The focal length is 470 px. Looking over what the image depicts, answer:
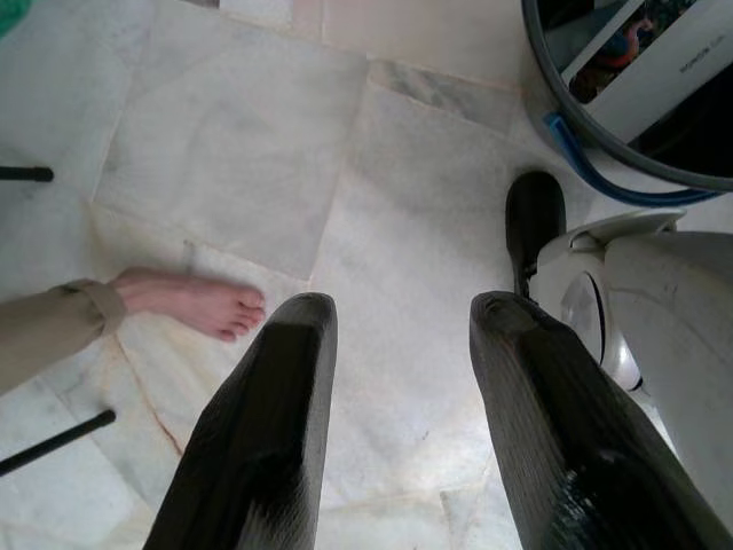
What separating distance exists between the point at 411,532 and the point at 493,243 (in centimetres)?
45.4

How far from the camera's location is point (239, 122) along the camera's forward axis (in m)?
0.670

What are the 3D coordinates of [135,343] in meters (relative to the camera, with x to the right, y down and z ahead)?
(-0.387, 0.112, 0.769)

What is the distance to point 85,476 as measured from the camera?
847mm

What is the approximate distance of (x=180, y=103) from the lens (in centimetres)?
68.3

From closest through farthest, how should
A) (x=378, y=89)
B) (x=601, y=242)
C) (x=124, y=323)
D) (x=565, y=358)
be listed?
(x=565, y=358)
(x=601, y=242)
(x=378, y=89)
(x=124, y=323)

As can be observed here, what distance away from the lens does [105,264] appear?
75.4 centimetres

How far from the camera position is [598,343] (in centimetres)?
27.6

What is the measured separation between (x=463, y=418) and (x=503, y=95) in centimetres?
44.0

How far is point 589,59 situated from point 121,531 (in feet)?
3.421

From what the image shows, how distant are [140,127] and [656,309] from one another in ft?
2.398

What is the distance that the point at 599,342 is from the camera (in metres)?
0.274

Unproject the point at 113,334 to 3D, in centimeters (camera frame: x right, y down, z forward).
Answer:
(-42.7, 9.8, 77.7)

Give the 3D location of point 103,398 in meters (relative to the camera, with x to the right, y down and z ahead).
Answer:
(-0.460, 0.212, 0.803)

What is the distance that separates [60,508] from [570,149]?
105.0 cm

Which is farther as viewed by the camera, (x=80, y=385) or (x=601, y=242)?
(x=80, y=385)

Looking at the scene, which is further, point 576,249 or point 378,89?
point 378,89

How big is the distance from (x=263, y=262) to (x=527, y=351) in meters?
0.654

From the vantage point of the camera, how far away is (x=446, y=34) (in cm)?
60.0

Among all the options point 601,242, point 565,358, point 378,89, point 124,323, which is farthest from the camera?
point 124,323

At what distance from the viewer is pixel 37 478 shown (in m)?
0.874

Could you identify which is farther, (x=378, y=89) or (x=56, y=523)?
(x=56, y=523)

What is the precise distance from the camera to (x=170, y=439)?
0.788 metres
